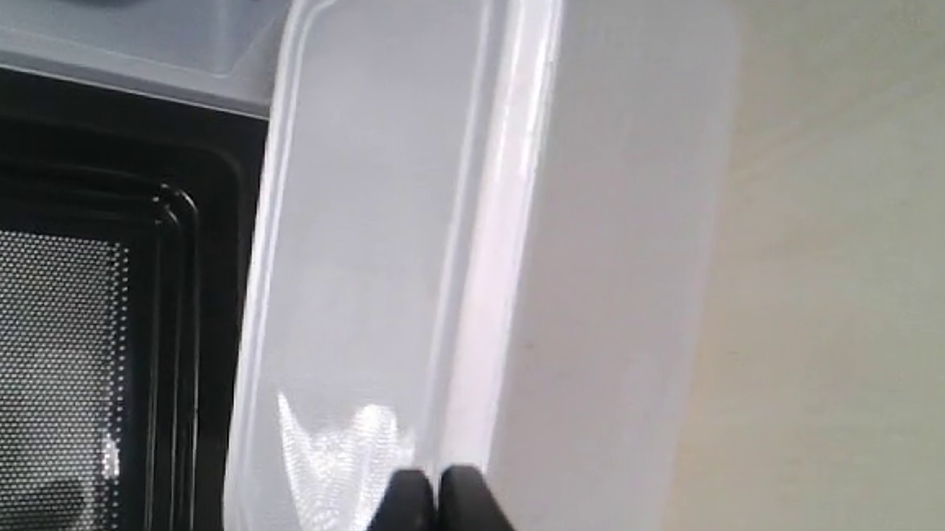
The container at [471, 265] is located 4.9 centimetres from the end effector's fingertips.
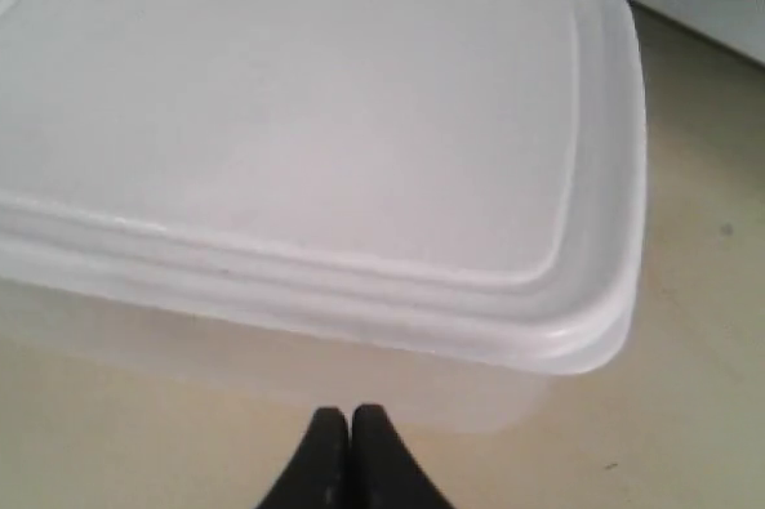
The container at [287, 153] is located 6.8 centimetres from the end effector's fingertips.
